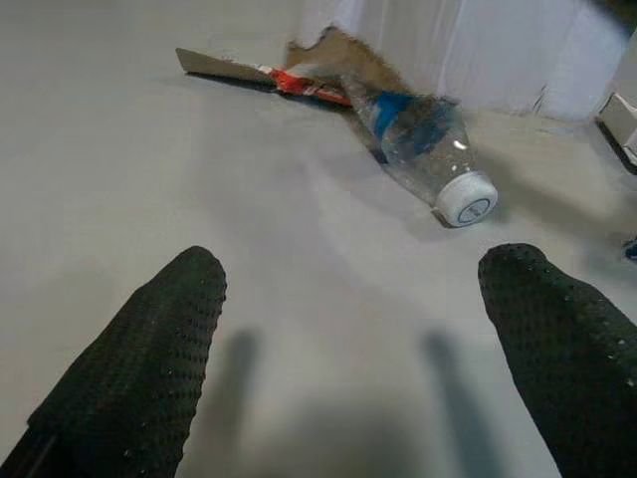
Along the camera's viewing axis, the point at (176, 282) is 8.0 cm out.
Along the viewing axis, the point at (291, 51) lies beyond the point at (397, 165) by 4.2 cm.
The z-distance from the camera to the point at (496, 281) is 9.4 cm.
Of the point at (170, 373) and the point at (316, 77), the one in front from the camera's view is the point at (170, 373).
